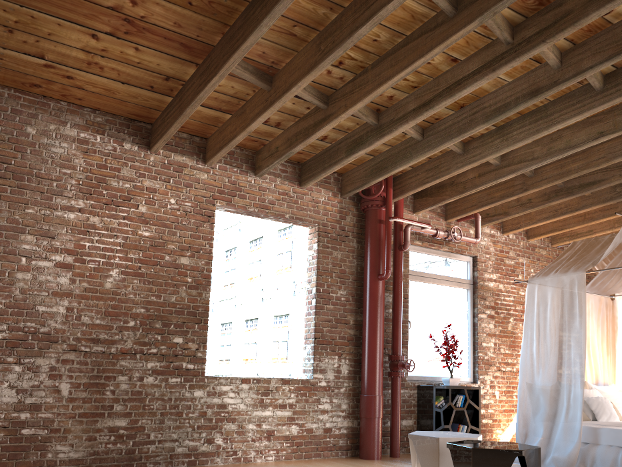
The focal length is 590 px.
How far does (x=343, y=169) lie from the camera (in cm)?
716

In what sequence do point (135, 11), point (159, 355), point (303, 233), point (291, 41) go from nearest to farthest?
point (135, 11) → point (291, 41) → point (159, 355) → point (303, 233)

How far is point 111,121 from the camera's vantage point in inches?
233

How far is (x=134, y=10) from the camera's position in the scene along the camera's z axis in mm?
4419

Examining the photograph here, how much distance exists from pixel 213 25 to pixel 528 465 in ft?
12.5

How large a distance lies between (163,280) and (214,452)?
1.80 metres

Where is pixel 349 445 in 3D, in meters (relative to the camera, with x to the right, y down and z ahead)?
(0.45, 2.46, 6.64)

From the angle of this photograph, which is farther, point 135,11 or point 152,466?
point 152,466

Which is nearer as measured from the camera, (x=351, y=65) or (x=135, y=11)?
(x=135, y=11)

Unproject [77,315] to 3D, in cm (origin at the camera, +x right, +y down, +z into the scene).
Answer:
(-212, 75, 539)

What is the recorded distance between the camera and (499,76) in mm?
5148

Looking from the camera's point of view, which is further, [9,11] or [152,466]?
[152,466]

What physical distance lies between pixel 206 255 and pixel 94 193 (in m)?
1.23

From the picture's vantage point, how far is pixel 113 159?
19.2 feet

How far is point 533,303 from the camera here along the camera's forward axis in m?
6.66

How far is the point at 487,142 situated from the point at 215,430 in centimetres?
405

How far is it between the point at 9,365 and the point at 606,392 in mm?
6602

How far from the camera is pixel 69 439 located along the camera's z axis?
202 inches

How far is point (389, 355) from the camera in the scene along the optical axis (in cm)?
696

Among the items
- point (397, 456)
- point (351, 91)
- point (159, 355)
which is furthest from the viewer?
point (397, 456)

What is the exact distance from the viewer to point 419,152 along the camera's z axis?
6.12 m

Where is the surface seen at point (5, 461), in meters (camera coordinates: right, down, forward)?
(-2.55, 1.90, 4.86)

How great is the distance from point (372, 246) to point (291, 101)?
217 cm
